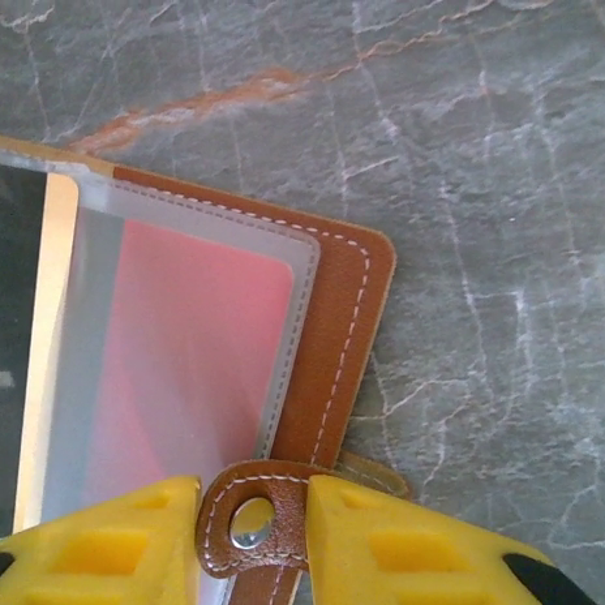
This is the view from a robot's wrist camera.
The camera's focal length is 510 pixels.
- tool-frame up/down offset to the card holder at (348, 314): up: 3.1 cm
- the card holder at (348, 314) left-right relation to gripper: right
- sensor-to-card holder at (348, 314) distance: 9.2 cm
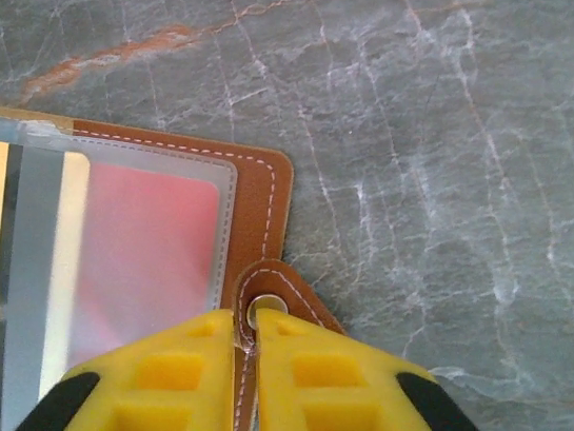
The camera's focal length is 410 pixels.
- tool-frame up/down offset to the pink card at (150, 241): up: 1.3 cm
- the pink card at (150, 241) left-right relation to gripper: left
- sensor-to-pink card at (150, 241) distance: 10.3 cm
